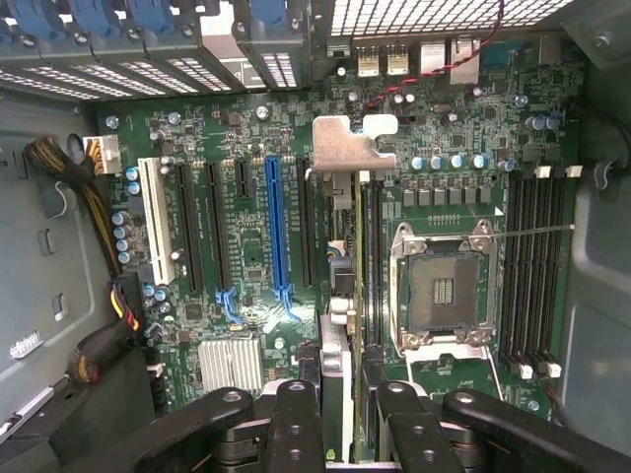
[request] Compute the depth of the CPU socket at (439, 292) in camera coordinates. Use metres. No need to be exact. Digits only.
[reply] 0.28
[request] What depth would a depth sensor at the camera report for the surface at (536, 119) (metres)? No need to be exact. Digits only.
[reply] 0.25
[request] Looking at this photo, what's the depth of the surface at (393, 283) (metres)? No need to be exact. Digits only.
[reply] 0.28
[request] How much farther off is the surface at (584, 237) than the surface at (105, 40) (metres)? No need to be exact. Digits only.
[reply] 0.12
[request] distance from the surface at (286, 154) to the CPU socket at (439, 292) (metres)? No need to be exact. Digits only.
[reply] 0.15
[request] How far is the surface at (536, 119) located from the surface at (584, 237) (metres)? No need to be exact. Digits only.
[reply] 0.09
[request] Depth reading at the surface at (544, 410) (metres)? No need to be exact. Digits only.
[reply] 0.30
[request] I'd like the distance from the camera to the surface at (286, 154). Use metres. No need to be exact. Digits only.
[reply] 0.26
